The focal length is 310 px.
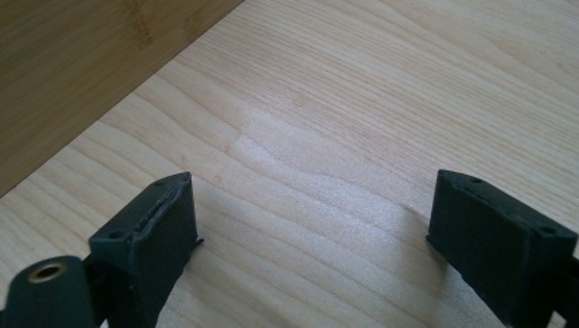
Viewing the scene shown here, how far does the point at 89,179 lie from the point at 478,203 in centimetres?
12.3

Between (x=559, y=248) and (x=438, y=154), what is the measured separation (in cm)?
6.4

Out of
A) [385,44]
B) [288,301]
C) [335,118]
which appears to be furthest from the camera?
[385,44]

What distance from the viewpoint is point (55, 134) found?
11.2 centimetres

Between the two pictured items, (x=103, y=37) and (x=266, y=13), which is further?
(x=266, y=13)

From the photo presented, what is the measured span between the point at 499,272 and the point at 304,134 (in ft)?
0.25

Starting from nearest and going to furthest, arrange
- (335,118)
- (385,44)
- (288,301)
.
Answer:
(288,301)
(335,118)
(385,44)

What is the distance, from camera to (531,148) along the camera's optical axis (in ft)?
0.39

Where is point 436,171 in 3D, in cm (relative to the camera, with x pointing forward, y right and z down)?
(11.4, 5.4, 0.3)

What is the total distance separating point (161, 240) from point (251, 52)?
0.10 meters

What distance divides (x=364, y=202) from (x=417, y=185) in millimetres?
21

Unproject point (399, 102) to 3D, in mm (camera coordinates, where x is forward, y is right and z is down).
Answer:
(130, 46, -26)

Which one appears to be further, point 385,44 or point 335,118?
point 385,44

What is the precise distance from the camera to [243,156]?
0.12 metres

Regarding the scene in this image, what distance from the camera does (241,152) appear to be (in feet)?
0.38

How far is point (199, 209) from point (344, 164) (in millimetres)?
55

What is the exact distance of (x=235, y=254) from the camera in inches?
3.85

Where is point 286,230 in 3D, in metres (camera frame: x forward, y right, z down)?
(0.102, -0.001, 0.022)

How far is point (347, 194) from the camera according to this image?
0.11 metres

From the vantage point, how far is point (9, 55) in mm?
90

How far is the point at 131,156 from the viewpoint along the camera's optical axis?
115 millimetres

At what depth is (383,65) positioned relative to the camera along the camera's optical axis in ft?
0.46
